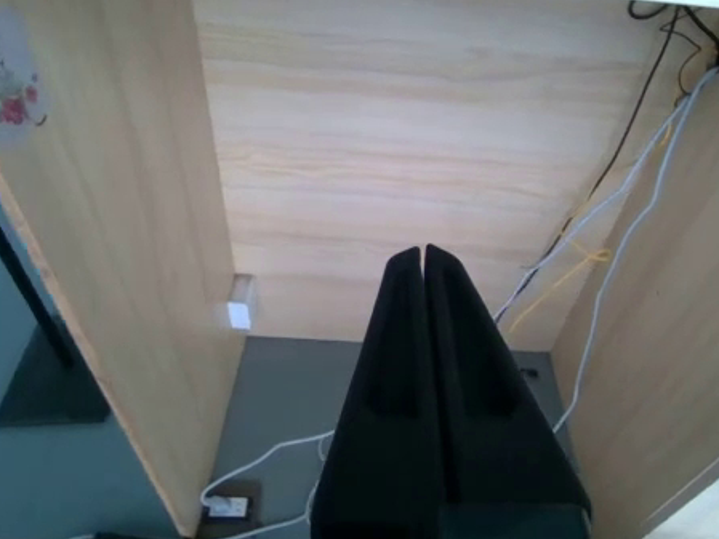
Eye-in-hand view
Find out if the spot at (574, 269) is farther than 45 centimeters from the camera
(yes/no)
Yes.
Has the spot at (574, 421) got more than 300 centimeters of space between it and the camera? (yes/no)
No.
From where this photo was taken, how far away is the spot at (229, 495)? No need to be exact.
~104 centimeters.
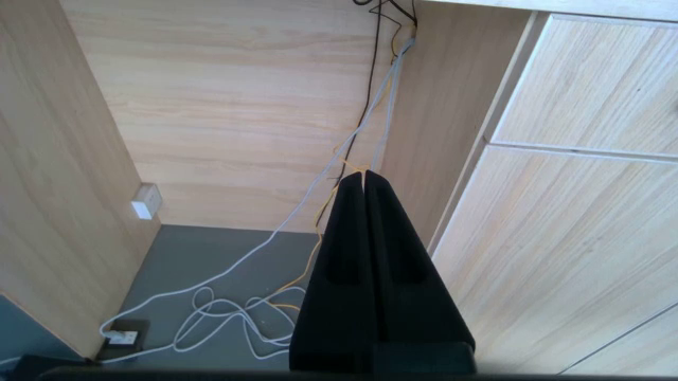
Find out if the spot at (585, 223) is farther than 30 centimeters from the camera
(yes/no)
Yes.
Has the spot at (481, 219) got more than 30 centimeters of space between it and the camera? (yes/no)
Yes.
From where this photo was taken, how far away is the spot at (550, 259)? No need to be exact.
~52 centimeters.
